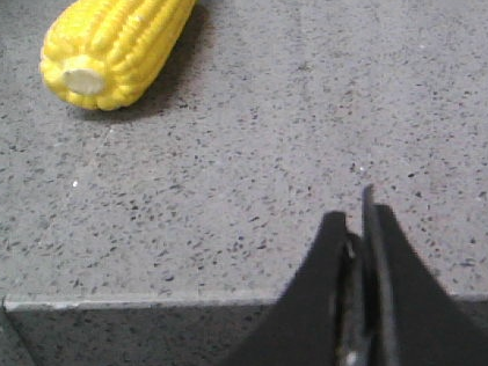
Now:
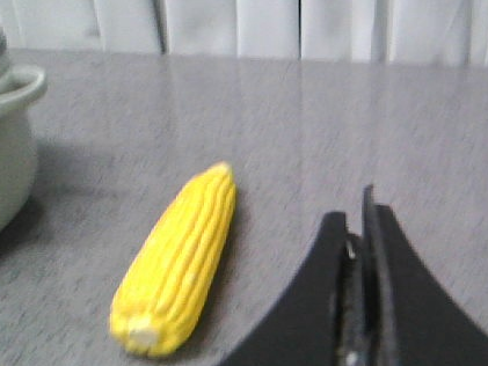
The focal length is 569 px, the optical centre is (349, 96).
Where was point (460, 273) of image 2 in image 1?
[482, 22]
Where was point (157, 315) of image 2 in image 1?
[94, 54]
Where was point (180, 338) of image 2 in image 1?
[133, 87]
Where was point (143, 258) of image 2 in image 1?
[77, 3]
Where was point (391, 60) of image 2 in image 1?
out of view
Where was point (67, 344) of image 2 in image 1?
[0, 115]
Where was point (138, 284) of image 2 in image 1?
[69, 23]
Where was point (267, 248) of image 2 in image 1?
[246, 21]
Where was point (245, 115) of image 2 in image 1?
out of view
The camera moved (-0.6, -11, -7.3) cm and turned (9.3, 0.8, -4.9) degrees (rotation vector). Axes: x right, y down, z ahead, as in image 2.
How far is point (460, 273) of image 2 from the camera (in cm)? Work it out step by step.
Match in image 1: (482, 22)
Lens distortion: small
With the camera's turn undone = (482, 22) rotated by (-9.3, -0.8, 4.9) degrees = (475, 126)
Disparity in y = 126 - 273 = -147 px
Pixels from centre = 126 - 96 = 30 px
Depth = (focal length × move down - pixels from centre × move ahead) / disparity = (569 × (-11) - 30 × (-7.3)) / (-147) = (-6259 - (-219)) / (-147) = -6040 / (-147) = 41.1 cm
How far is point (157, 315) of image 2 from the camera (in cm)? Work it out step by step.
Match in image 1: (94, 54)
Lens distortion: small
With the camera's turn undone = (94, 54) rotated by (-9.3, -0.8, 4.9) degrees = (85, 124)
Disparity in y = 124 - 315 = -191 px
Pixels from centre = 124 - 96 = 28 px
Depth = (focal length × move down - pixels from centre × move ahead) / disparity = (569 × (-11) - 28 × (-7.3)) / (-191) = (-6259 - (-204.4)) / (-191) = -6054.6 / (-191) = 31.7 cm
